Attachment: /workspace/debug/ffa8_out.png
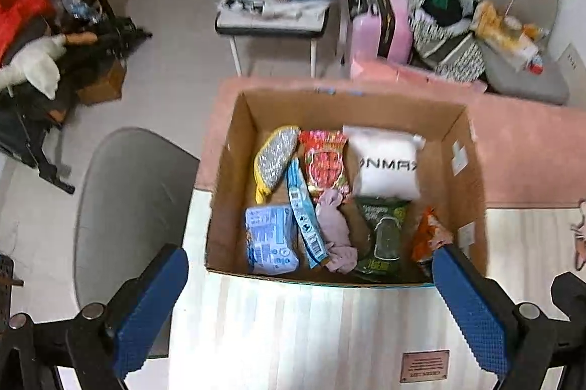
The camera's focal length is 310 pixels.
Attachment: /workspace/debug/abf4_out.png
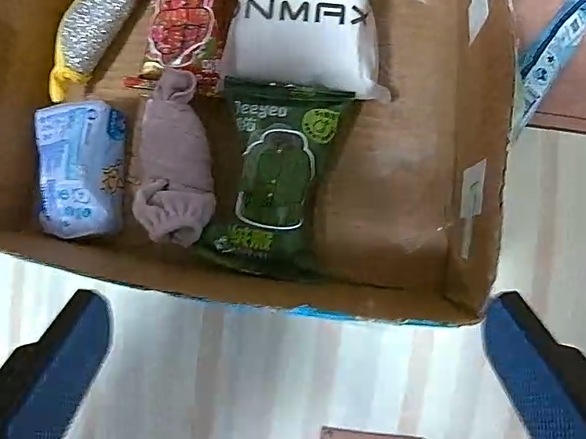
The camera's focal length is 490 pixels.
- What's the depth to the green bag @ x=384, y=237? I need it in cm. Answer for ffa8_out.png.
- I'd say 39 cm.
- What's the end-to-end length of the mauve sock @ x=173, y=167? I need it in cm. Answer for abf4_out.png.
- I'd say 12 cm.
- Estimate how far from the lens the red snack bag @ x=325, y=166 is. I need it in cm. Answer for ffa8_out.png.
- I'd estimate 45 cm.
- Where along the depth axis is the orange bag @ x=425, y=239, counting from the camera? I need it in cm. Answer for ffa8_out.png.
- Maybe 39 cm.
